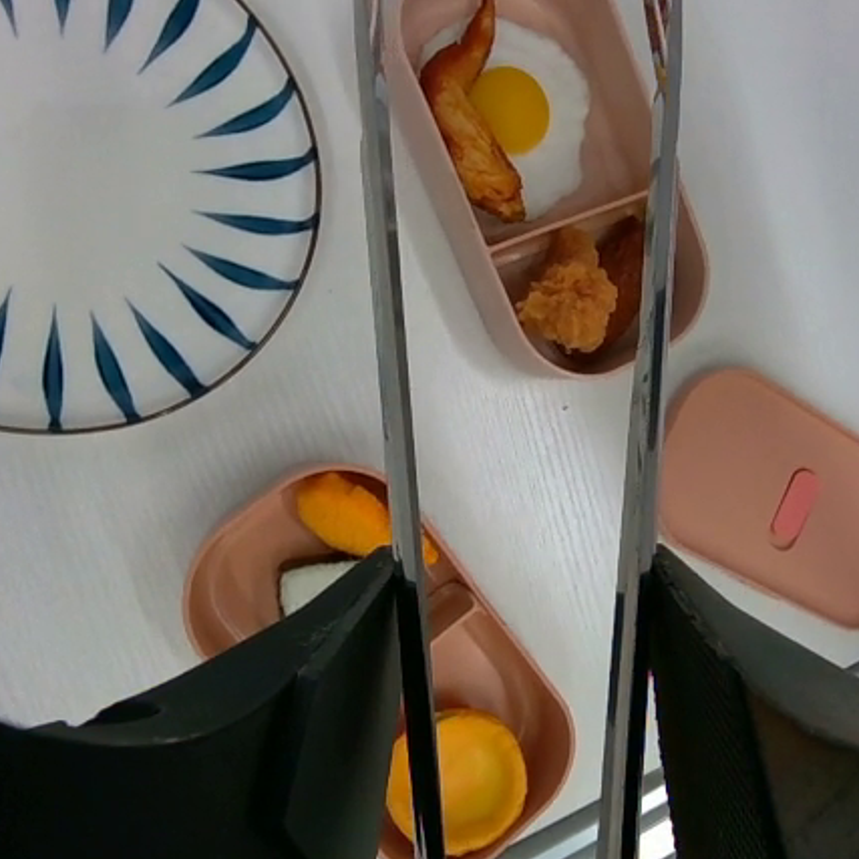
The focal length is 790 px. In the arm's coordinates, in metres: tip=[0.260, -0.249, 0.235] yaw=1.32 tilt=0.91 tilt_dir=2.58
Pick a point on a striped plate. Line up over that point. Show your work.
Striped plate: at (91, 182)
Going straight down, the gripper lands at: (362, 501)
Offset right in the image ~ -0.103 m
Offset up in the image ~ 0.128 m
Image right, in the arm's axes = (cos(yaw), sin(yaw)) = (cos(1.32), sin(1.32)) = (0.248, 0.969)
Image up, in the arm's axes = (-sin(yaw), cos(yaw)) = (-0.969, 0.248)
Move = offset right * image right + offset up * image up = -0.103 * (0.248, 0.969) + 0.128 * (-0.969, 0.248) = (-0.150, -0.068) m
New position = tip + move = (0.260, -0.249) + (-0.150, -0.068) = (0.110, -0.317) m
Length of the move = sqrt((-0.150)**2 + (-0.068)**2) = 0.165 m
Lined up before the move (within 0.02 m)? 0.165 >= 0.02, so no
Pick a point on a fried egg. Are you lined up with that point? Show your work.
Fried egg: at (530, 95)
Going straight down, the gripper lands at: (362, 501)
Offset right in the image ~ 0.080 m
Offset up in the image ~ 0.185 m
Image right, in the arm's axes = (cos(yaw), sin(yaw)) = (cos(1.32), sin(1.32)) = (0.248, 0.969)
Image up, in the arm's axes = (-sin(yaw), cos(yaw)) = (-0.969, 0.248)
Move = offset right * image right + offset up * image up = 0.080 * (0.248, 0.969) + 0.185 * (-0.969, 0.248) = (-0.159, 0.123) m
New position = tip + move = (0.260, -0.249) + (-0.159, 0.123) = (0.101, -0.126) m
Length of the move = sqrt((-0.159)**2 + 0.123**2) = 0.201 m
Lined up (within 0.02 m)? 0.201 >= 0.02, so no
